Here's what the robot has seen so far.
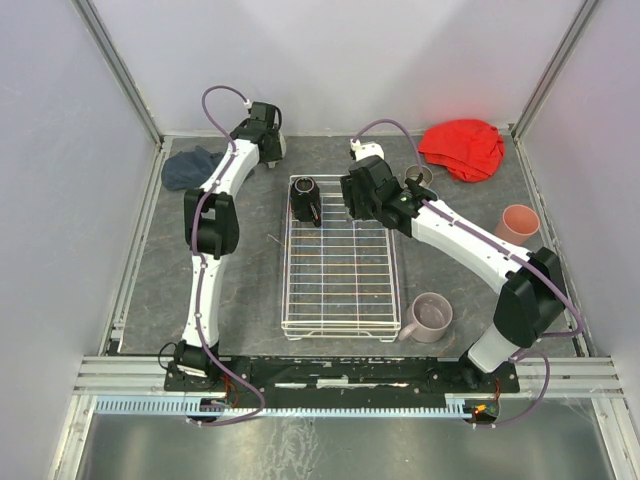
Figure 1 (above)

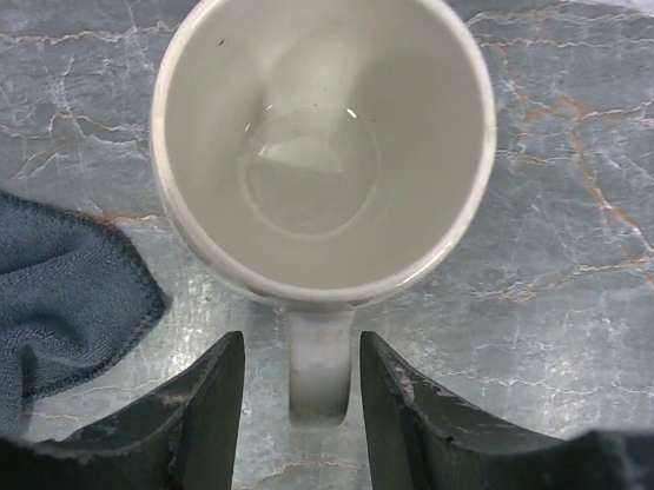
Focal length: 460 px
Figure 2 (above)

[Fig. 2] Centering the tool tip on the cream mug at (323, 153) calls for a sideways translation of 9 millimetres right.
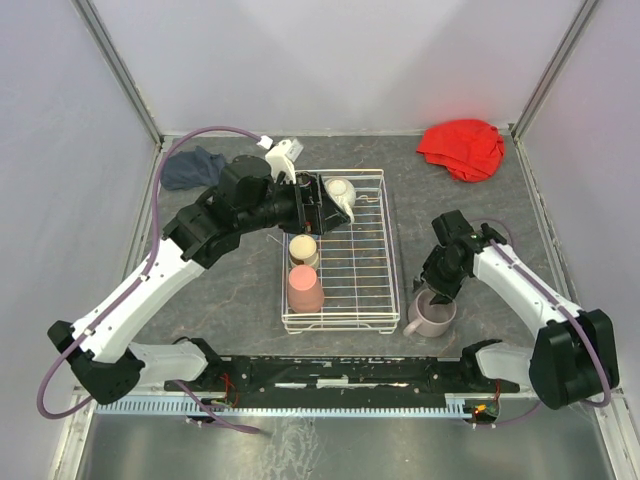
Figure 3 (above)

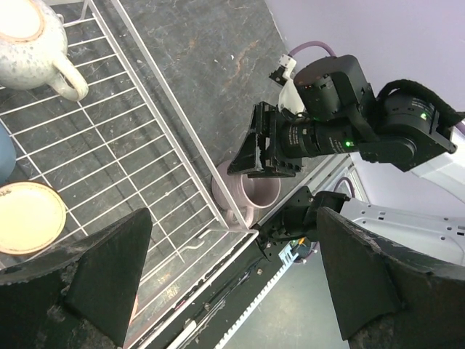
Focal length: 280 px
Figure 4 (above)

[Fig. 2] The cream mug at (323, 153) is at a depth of 186 millimetres.
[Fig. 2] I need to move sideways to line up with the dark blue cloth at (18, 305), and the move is 112 millimetres left.
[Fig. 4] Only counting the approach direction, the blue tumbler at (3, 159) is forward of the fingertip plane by 98 millimetres.
